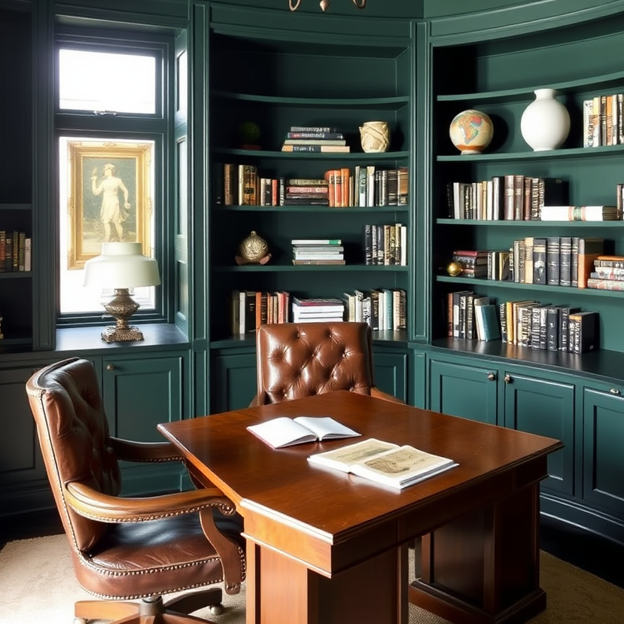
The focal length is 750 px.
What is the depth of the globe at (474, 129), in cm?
414.1
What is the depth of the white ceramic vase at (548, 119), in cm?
385.0
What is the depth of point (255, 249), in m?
4.254
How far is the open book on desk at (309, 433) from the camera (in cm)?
260.0
